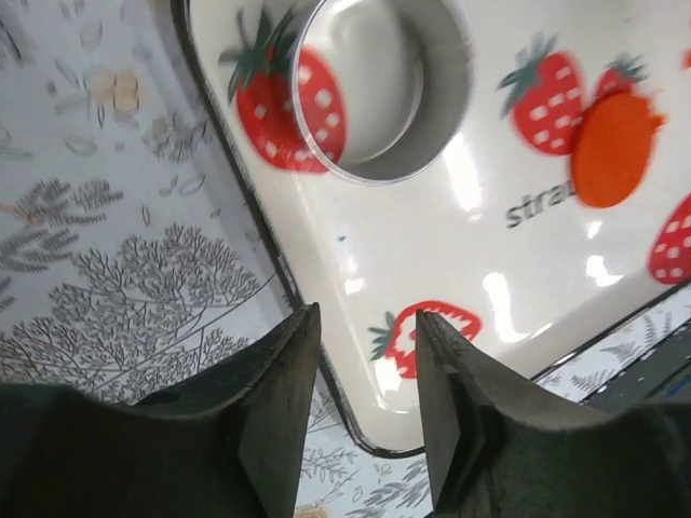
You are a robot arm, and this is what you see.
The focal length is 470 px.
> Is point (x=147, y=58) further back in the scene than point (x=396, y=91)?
no
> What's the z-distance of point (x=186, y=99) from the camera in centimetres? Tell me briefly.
Maybe 17 centimetres.
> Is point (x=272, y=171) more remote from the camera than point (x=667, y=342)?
no
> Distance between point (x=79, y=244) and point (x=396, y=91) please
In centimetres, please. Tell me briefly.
Close to 14 centimetres.
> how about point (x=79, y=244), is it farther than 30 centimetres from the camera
no
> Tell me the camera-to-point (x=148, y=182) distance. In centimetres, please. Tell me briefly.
18 centimetres, roughly.
